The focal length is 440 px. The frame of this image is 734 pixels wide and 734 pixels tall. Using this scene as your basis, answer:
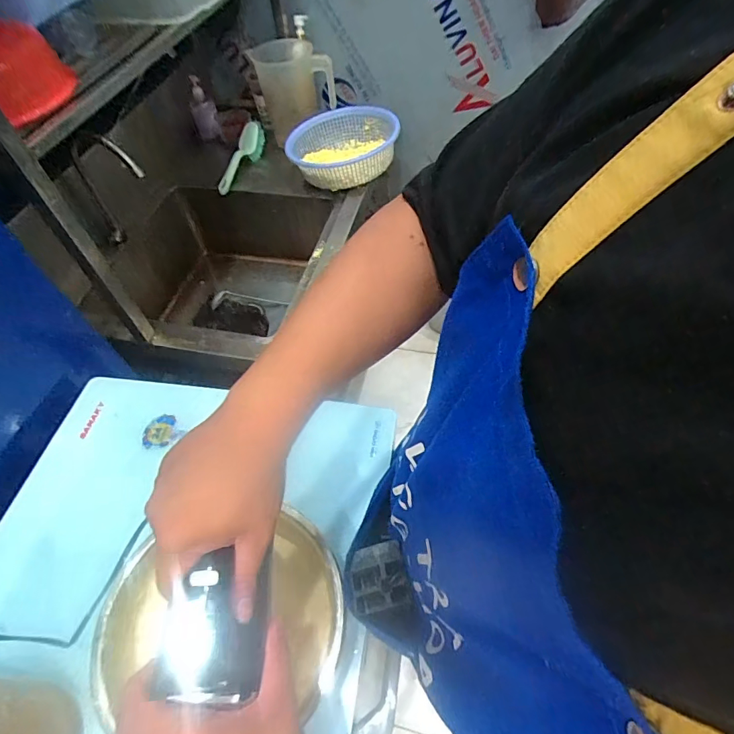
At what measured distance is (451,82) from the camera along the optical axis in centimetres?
132.6

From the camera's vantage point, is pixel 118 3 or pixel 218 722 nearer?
pixel 218 722

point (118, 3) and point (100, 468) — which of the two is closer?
point (100, 468)

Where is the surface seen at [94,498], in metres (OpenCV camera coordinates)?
(-0.389, 0.189, 0.634)

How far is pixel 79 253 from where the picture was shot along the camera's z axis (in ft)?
2.53

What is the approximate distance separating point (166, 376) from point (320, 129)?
2.535ft

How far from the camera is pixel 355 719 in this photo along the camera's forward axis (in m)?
0.49

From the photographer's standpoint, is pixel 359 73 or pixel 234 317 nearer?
pixel 234 317

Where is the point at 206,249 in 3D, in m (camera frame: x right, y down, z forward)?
(-0.496, -0.361, 1.366)

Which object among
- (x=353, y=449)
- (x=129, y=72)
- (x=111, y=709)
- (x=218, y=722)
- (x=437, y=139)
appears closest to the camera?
(x=218, y=722)

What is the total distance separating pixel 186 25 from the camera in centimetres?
88.9

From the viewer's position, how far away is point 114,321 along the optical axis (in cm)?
91.2

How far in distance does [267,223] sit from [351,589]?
1.05 metres

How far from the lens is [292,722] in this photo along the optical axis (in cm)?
31.0

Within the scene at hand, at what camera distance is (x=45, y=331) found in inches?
29.67

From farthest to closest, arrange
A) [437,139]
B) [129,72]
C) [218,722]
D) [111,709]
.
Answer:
[437,139], [129,72], [111,709], [218,722]

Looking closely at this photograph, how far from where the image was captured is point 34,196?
2.225 feet

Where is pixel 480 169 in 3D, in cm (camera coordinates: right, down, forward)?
(8.0, -13.9, 31.1)

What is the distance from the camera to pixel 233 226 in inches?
52.27

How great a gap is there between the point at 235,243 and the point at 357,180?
46.3cm

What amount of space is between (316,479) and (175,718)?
0.35m

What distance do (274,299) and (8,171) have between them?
69.9 cm

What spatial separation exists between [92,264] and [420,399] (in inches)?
24.84
